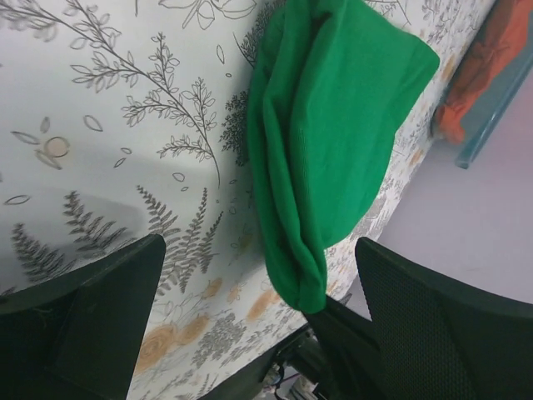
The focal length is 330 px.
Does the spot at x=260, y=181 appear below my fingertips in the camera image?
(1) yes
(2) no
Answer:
2
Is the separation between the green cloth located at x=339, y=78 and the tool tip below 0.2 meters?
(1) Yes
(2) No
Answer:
1
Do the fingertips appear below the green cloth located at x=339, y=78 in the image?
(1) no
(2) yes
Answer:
2
